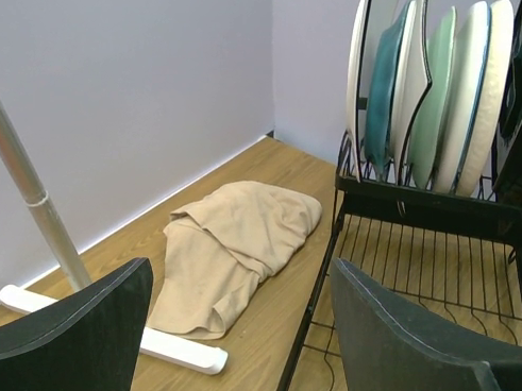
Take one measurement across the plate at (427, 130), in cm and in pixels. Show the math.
Real size ~ 16.9 cm
Edges: (416, 186), (447, 13)
Size in pixels = sqrt((447 - 416)**2 + (186 - 13)**2) = 176 px
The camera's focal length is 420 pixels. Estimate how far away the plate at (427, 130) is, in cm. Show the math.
Depth = focal length * real size / size in pixels = 420 * 16.9 / 176 = 40.3 cm
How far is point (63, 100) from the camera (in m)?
0.600
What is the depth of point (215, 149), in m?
0.888
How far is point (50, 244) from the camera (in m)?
0.460
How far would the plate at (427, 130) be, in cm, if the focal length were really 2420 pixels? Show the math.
Depth = focal length * real size / size in pixels = 2420 * 16.9 / 176 = 232.4 cm
